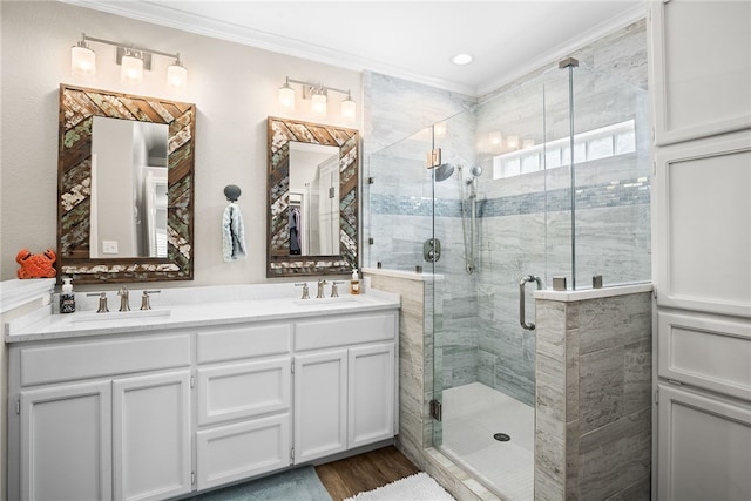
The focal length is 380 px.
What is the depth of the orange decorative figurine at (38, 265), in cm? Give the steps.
Endpoints: (15, 259), (56, 259)
Actual size ≈ 21.4 cm
Size in the image = 56 - 15 = 41 px
Distance = focal length · actual size / size in the image = 380 · 21.4 / 41 = 198.3 cm
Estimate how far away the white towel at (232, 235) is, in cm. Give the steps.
Endpoints: (232, 202), (234, 260)
Actual size ≈ 38.0 cm
Size in the image = √((234 - 232)² + (260 - 202)²) = 58 px
Distance = focal length · actual size / size in the image = 380 · 38.0 / 58 = 249.0 cm
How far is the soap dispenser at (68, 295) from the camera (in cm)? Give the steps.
Endpoints: (67, 277), (67, 313)
Actual size ≈ 19.7 cm
Size in the image = 313 - 277 = 36 px
Distance = focal length · actual size / size in the image = 380 · 19.7 / 36 = 207.9 cm
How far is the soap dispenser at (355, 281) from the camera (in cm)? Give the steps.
Endpoints: (355, 268), (355, 294)
Actual size ≈ 19.9 cm
Size in the image = 294 - 268 = 26 px
Distance = focal length · actual size / size in the image = 380 · 19.9 / 26 = 290.8 cm
